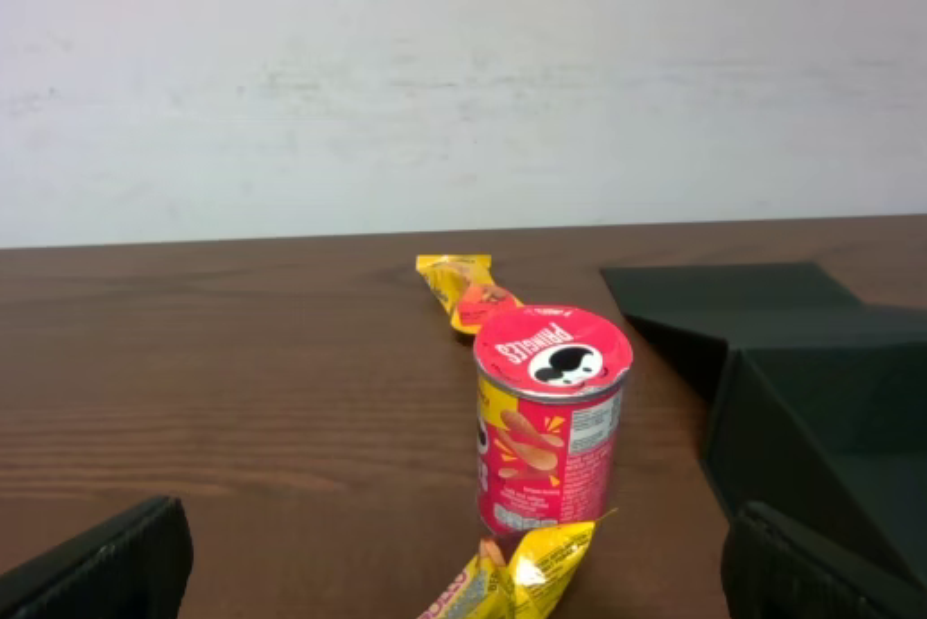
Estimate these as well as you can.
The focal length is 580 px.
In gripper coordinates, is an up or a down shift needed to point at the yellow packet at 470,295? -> To aim directly at the yellow packet at 470,295, the end effector must shift, in its own frame, down.
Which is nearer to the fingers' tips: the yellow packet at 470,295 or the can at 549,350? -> Between the yellow packet at 470,295 and the can, the end effector is closest to the can.
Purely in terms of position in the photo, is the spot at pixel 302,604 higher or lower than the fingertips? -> The spot at pixel 302,604 is lower in the photo.
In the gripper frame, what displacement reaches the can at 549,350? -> The TCP reaches the can at 549,350 after a tool-frame translation of 4.2 cm right, 5.0 cm down and 15.1 cm forward.
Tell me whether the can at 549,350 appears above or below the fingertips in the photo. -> In the photo, the can at 549,350 is above the fingertips.
